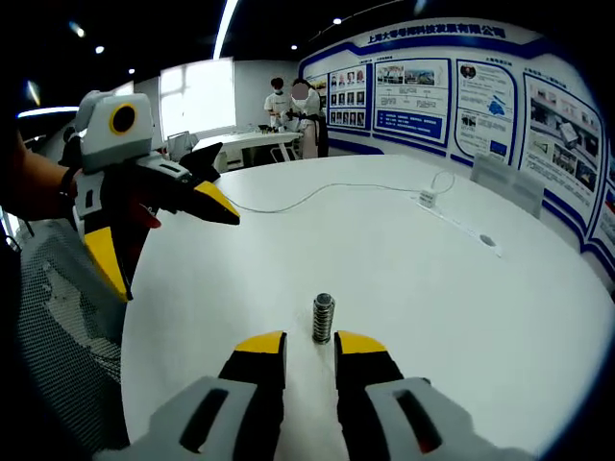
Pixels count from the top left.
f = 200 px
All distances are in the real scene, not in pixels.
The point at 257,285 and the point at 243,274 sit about 2.7 centimeters from each other.
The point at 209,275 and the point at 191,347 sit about 10.4 centimeters from each other.
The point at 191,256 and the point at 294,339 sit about 19.8 centimeters from each other.
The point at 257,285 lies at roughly 22.3 centimeters from the camera.
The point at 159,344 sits 14.2 centimeters from the camera.
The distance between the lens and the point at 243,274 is 23.8 centimeters.
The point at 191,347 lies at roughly 14.8 centimeters from the camera.
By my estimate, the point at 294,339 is 16.7 centimeters from the camera.
